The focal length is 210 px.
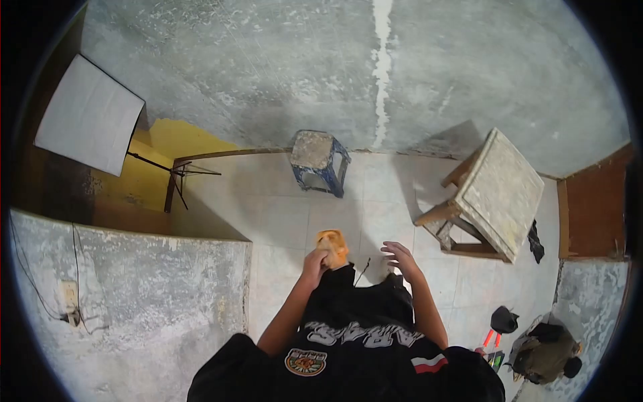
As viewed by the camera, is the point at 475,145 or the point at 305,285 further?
the point at 475,145

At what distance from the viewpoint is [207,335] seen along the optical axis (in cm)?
97.5

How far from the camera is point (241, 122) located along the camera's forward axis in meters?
1.19

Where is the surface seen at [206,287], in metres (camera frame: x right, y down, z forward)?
(-0.720, 0.478, 1.040)

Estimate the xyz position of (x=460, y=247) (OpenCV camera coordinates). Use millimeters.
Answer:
(791, 228, 1000)

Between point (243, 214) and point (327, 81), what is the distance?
125.7 centimetres

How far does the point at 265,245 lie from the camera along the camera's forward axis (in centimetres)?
154.5

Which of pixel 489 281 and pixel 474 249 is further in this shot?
pixel 489 281

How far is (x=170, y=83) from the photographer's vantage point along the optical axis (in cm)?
70.0

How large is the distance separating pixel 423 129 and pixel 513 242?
0.82 metres

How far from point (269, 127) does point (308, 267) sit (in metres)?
1.04

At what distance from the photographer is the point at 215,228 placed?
1697 millimetres

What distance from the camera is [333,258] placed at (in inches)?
22.80

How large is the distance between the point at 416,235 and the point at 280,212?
3.413 feet

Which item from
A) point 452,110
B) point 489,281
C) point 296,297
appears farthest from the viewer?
point 489,281

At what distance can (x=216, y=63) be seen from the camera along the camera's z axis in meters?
0.63

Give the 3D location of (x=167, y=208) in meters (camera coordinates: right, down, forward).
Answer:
(-1.728, -0.004, 1.778)

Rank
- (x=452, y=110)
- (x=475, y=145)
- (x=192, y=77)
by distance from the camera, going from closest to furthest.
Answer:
1. (x=192, y=77)
2. (x=452, y=110)
3. (x=475, y=145)

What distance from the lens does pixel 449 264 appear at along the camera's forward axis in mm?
1271

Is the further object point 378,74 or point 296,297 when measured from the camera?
point 378,74

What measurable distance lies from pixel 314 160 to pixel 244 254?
2.975 ft

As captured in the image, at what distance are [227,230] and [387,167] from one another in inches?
56.42

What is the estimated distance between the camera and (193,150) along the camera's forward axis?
5.355 ft
